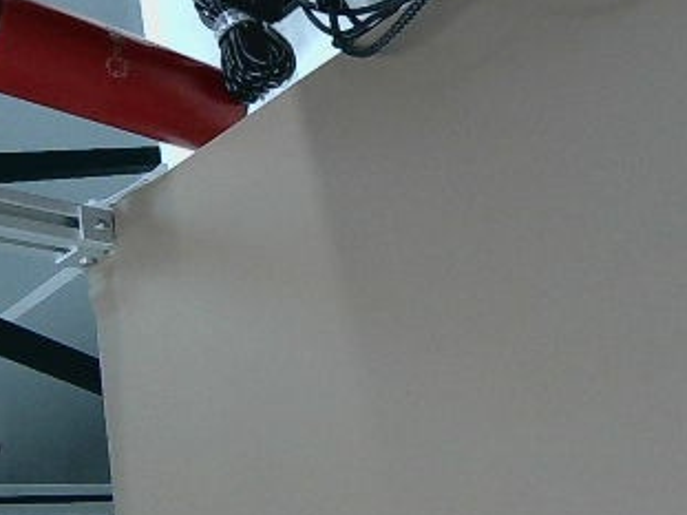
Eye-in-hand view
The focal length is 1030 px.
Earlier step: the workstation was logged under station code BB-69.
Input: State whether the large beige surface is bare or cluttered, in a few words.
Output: Mostly bare
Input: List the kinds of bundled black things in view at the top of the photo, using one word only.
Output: Cables
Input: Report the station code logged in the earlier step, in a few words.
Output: Station code BB-69
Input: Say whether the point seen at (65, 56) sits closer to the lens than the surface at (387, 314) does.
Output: no
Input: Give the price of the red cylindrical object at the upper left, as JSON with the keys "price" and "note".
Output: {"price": null, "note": "The price can't be told from the photo."}
